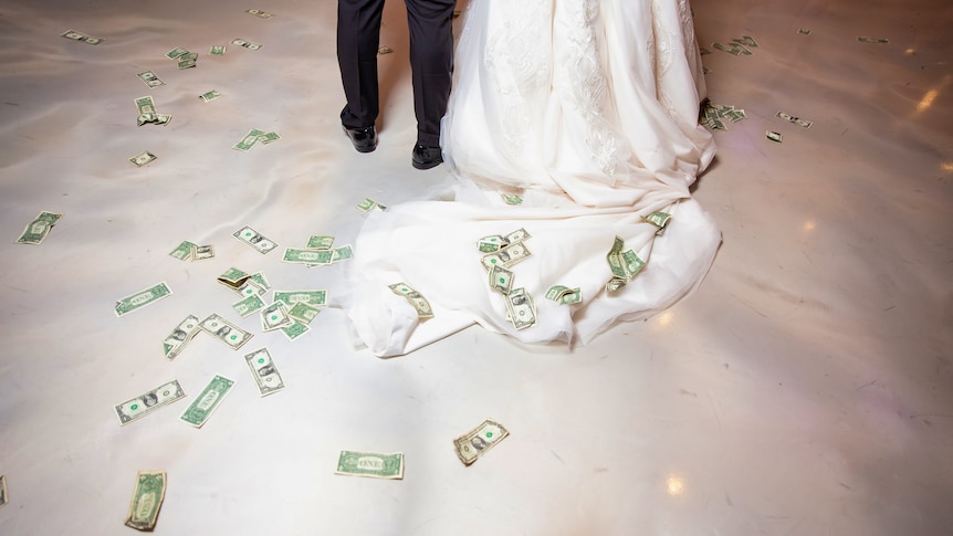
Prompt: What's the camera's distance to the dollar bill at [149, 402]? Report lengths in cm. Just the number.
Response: 129

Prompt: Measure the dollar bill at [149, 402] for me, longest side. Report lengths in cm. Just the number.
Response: 15

